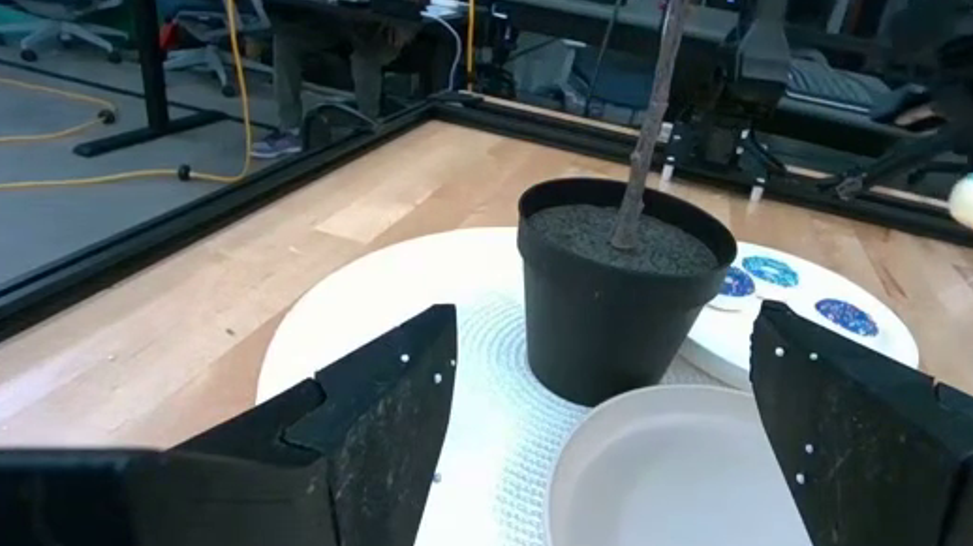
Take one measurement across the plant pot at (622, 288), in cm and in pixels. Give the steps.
Real size ≈ 10.0 cm
Opposite edges: (526, 291), (718, 291)
Size in the image = 718 - 526 = 192 px
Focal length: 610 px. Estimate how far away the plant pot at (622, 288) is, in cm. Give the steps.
Depth = focal length * real size / size in the image = 610 * 10.0 / 192 = 31.8 cm
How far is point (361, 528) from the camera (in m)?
0.064
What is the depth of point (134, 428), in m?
0.279
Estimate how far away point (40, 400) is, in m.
0.285
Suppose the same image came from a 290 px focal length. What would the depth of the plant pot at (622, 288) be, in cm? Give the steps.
Depth = focal length * real size / size in the image = 290 * 10.0 / 192 = 15.1 cm
